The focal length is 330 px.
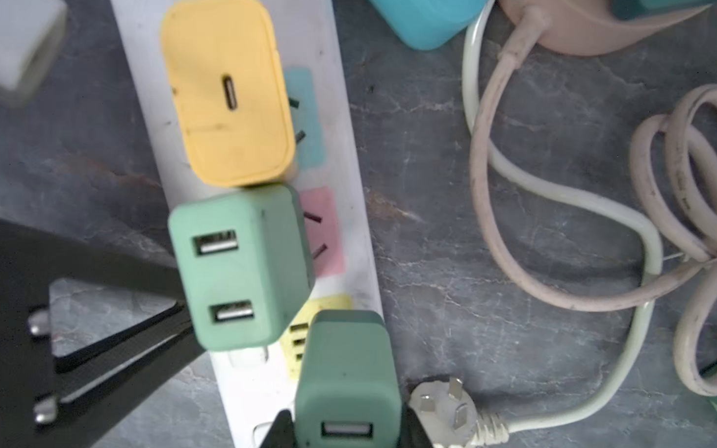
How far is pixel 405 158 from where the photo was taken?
161mm

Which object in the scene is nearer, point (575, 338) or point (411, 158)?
point (411, 158)

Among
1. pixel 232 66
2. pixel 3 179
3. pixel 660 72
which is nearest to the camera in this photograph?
pixel 232 66

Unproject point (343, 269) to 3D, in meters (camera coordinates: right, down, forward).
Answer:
(-0.007, 0.019, 0.147)

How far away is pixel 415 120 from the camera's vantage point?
0.159m

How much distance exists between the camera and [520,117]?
0.163 metres

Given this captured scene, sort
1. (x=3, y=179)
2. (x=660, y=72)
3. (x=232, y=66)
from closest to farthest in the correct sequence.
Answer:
(x=232, y=66) → (x=3, y=179) → (x=660, y=72)

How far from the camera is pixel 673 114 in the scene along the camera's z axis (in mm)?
151

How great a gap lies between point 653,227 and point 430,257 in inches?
3.89

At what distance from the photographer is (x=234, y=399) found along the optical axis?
5.70 inches

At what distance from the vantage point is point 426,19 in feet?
0.417

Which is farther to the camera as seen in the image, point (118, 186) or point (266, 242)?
point (118, 186)

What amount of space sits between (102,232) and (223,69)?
11.8 cm

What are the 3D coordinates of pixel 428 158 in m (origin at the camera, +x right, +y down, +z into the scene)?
(0.033, -0.028, 0.162)

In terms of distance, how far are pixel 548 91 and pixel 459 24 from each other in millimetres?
61

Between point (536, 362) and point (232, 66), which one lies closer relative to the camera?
point (232, 66)

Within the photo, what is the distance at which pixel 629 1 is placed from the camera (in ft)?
0.397

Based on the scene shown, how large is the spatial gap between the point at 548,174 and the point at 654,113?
0.055 metres

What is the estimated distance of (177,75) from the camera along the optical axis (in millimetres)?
85

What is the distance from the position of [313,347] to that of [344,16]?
0.131 metres

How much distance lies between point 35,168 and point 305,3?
142mm

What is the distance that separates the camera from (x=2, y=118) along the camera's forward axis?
142 millimetres

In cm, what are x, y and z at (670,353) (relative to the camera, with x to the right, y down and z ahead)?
(17.0, 6.7, 18.8)
